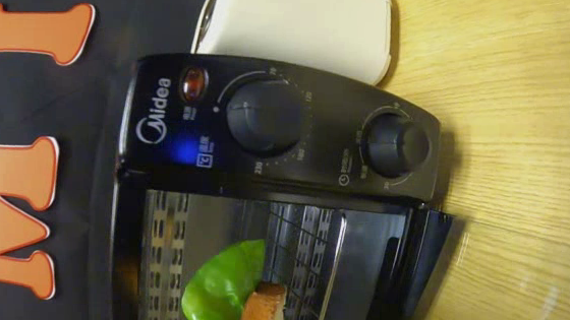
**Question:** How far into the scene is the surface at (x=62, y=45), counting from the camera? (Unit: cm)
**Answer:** 51.3 cm

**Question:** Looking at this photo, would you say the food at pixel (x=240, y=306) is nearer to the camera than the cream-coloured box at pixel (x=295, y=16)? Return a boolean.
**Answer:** True

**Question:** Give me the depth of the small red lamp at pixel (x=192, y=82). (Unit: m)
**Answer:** 0.122 m

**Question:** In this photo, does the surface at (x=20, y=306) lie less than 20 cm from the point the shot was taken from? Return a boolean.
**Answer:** False

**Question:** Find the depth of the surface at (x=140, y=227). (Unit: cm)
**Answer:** 12.6 cm

